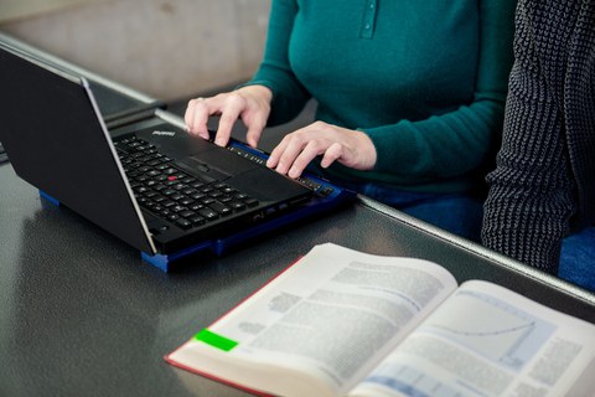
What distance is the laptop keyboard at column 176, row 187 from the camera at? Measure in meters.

1.442 m

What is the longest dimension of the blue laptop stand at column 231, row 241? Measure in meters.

0.354 m

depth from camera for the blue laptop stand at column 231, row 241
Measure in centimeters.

138.4 cm

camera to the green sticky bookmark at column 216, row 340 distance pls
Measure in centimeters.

121.9 cm

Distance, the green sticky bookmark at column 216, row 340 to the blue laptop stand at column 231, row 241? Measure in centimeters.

18.9 cm

